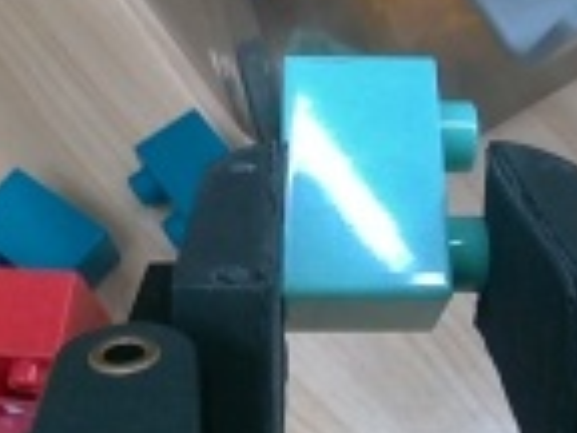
### Estimate how far from the lens the teal brick seen at (362, 190) is.
9.4 cm

### Estimate how far from the lens pixel (474, 426) is.
19.8 cm

### Estimate how far from the lens pixel (374, 426) is.
20.0 cm

### Estimate how far from the lens pixel (142, 174) is.
22.0 cm

### Estimate how far from the lens pixel (30, 274) is.
18.7 cm

### Estimate how far from the lens pixel (562, 82) is.
23.1 cm

### Tell me how far into the scene pixel (326, 278) sits, measured from the camera.
8.9 cm

### What's the camera's distance to pixel (98, 46)?
25.2 cm

